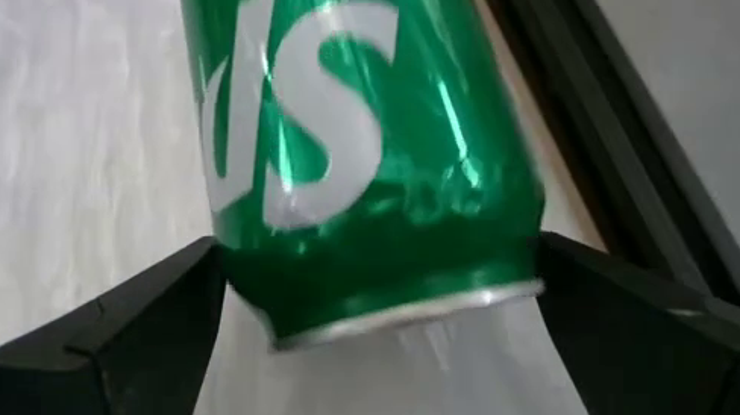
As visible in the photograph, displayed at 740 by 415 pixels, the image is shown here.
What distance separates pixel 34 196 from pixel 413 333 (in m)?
0.115

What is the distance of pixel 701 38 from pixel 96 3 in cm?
19.7

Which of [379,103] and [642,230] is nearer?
[379,103]

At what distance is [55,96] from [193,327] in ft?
0.345

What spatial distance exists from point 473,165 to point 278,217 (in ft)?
0.101

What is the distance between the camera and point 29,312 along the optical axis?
0.124 m

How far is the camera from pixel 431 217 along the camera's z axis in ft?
0.238

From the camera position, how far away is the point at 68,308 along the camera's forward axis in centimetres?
12.6

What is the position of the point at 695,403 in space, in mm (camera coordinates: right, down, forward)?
(44, 27, 72)

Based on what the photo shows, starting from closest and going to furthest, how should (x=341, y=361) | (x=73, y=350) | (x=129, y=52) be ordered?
(x=73, y=350) → (x=341, y=361) → (x=129, y=52)

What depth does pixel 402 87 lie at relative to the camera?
0.075 meters

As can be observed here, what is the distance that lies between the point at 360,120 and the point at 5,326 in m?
0.117

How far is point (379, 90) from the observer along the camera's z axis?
7.4 cm

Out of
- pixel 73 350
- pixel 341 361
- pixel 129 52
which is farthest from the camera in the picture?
pixel 129 52

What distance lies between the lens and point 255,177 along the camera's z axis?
3.04 inches

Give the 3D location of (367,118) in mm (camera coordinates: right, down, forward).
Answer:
(0, -13, 73)

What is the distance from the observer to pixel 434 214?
7.3cm

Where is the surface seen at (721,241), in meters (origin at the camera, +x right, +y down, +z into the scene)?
(0.091, 0.009, 0.135)

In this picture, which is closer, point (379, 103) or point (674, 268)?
point (379, 103)

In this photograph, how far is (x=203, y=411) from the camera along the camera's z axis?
0.122 metres

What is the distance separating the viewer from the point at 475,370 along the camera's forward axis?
130 mm

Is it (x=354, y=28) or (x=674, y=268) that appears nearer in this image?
(x=354, y=28)

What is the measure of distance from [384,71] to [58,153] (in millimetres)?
114
